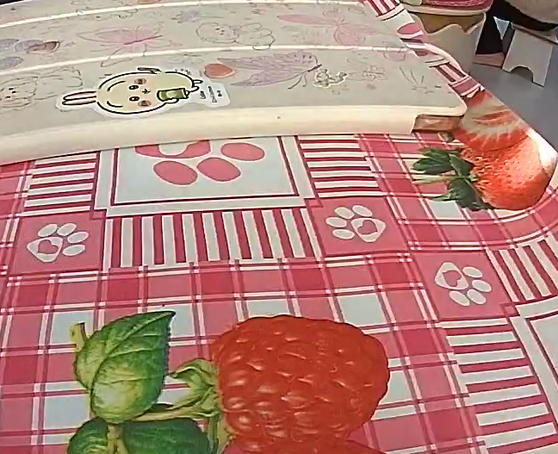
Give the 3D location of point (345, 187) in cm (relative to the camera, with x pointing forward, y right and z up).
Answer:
(18.9, 2.4, 1.4)

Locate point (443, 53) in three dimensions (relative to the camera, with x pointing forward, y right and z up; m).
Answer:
(0.292, 0.096, 0.104)

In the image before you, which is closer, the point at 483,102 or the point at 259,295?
the point at 259,295

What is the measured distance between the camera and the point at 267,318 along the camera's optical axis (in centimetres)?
14.1

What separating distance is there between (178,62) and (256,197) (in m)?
0.09

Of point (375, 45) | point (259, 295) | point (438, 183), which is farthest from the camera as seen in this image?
point (375, 45)

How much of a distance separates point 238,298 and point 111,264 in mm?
40

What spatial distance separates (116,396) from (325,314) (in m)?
0.06

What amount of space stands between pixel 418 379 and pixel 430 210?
7.2 cm

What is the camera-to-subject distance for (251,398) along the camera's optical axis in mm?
122

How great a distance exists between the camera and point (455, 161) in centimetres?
21.2

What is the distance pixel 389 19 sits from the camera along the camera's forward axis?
329mm

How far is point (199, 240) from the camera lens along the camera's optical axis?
161 mm

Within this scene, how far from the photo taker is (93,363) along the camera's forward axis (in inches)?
4.89

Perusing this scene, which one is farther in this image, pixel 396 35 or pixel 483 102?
pixel 396 35

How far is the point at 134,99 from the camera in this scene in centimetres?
20.2

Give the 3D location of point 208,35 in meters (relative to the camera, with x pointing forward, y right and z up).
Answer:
(0.256, -0.033, 0.098)

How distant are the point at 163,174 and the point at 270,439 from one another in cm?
10.5

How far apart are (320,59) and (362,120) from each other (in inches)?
1.97

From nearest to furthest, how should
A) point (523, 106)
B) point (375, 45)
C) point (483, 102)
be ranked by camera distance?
point (483, 102) → point (375, 45) → point (523, 106)

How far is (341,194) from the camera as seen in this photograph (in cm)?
18.6

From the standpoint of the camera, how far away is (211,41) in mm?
250

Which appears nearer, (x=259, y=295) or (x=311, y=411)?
(x=311, y=411)
